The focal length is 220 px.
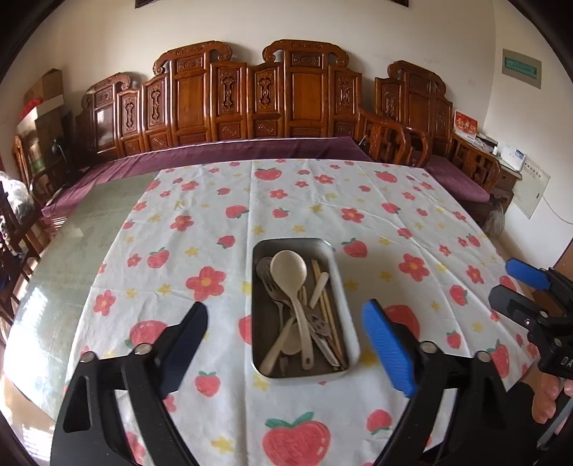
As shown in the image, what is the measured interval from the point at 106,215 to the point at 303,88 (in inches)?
47.25

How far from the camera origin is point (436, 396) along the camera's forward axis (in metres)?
0.045

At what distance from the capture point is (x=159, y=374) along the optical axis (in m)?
0.062

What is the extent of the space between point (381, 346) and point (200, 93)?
1.445 metres

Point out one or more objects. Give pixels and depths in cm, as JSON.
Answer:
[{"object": "cream spoon", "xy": [290, 269], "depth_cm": 32.4}, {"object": "grey metal tray", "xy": [265, 322], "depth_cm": 30.0}, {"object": "tablecloth", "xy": [322, 201], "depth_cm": 52.3}]

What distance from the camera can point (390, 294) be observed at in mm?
336

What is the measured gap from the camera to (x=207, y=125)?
113.4 cm

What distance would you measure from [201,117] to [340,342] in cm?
135.6

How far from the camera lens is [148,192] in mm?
556

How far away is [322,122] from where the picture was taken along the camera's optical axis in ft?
3.876

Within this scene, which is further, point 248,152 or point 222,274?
point 248,152

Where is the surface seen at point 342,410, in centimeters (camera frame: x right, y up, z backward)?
(7.0, -20.7, -21.0)

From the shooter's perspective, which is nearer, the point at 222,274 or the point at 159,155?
the point at 222,274

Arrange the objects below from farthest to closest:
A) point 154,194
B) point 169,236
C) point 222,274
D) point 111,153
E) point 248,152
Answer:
point 111,153 → point 248,152 → point 154,194 → point 169,236 → point 222,274

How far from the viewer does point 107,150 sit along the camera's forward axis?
3.558 feet

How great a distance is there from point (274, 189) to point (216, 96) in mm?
966

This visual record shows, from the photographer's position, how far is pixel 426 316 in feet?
0.991

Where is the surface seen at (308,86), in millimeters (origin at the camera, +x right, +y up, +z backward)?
(133, 932, -1063)
